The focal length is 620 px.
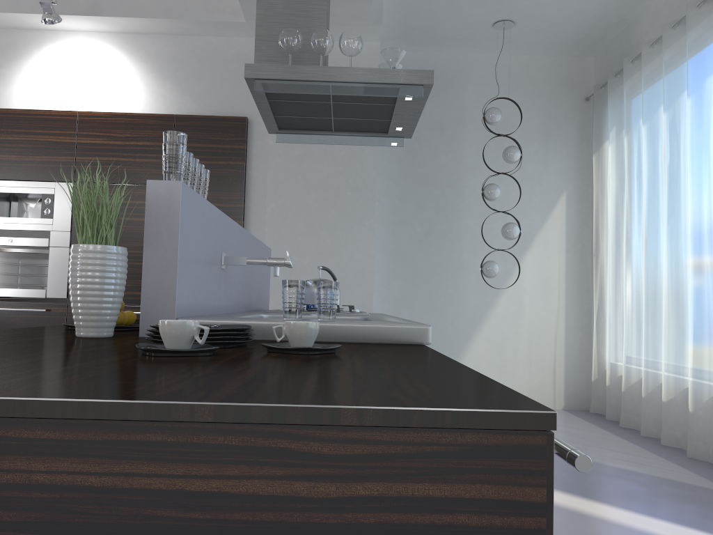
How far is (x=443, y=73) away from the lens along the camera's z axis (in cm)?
616

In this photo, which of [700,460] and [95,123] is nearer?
[700,460]

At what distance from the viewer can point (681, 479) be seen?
11.8 ft

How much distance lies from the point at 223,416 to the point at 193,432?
1.5 inches

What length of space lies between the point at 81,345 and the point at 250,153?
13.2 feet

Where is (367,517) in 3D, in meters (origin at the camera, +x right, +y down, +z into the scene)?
(0.01, 0.27, 0.66)

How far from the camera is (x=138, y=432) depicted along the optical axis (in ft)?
2.15

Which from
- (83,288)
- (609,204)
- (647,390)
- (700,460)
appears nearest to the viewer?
(83,288)

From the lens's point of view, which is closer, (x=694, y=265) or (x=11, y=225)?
(x=694, y=265)

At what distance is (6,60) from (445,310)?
4465mm

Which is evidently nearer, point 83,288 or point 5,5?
point 83,288

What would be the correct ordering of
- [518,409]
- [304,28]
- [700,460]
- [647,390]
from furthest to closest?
[647,390], [700,460], [304,28], [518,409]

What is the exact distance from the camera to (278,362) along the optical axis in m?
1.11

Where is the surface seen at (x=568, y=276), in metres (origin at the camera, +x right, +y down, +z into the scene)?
(2.09, 0.09, 6.07)

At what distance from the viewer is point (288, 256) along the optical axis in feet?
7.86

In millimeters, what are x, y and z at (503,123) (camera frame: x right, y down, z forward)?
(1466, -1431, 6147)

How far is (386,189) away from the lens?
6082 mm

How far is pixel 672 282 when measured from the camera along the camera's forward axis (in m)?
4.44

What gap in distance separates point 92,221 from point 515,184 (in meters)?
5.05

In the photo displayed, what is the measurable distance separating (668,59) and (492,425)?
478 cm

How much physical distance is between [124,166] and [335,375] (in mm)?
4685

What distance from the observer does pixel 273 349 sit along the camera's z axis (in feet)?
4.36

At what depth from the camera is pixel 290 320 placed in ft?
6.00
